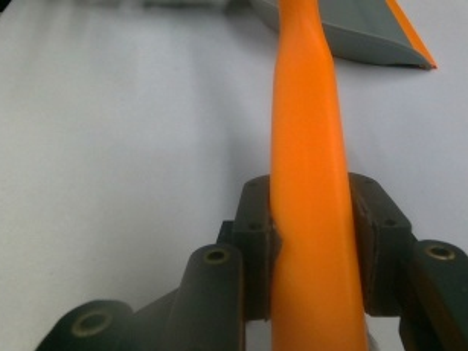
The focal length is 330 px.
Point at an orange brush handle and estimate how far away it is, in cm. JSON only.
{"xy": [317, 310], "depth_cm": 7.0}
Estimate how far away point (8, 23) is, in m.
0.246
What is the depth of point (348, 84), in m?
0.227
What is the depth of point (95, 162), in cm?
17.3
